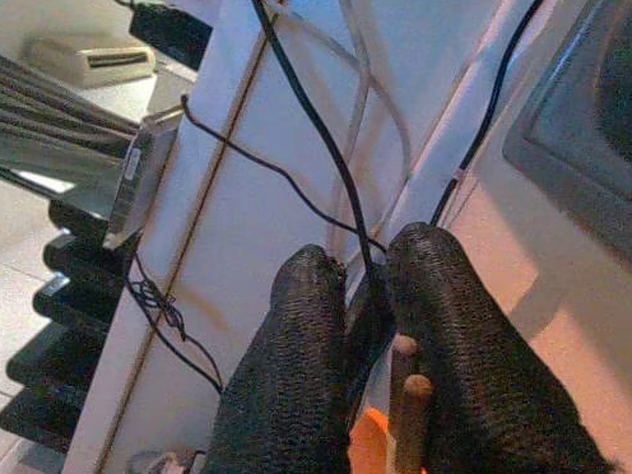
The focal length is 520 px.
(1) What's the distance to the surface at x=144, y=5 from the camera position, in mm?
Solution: About 456 millimetres.
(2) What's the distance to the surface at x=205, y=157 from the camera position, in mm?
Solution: About 438 millimetres.
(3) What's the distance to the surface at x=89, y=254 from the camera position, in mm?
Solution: About 567 millimetres.
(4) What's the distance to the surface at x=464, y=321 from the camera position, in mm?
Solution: About 70 millimetres.
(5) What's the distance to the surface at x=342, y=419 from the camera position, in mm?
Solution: About 63 millimetres.
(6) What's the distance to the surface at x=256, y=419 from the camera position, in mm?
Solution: About 62 millimetres.
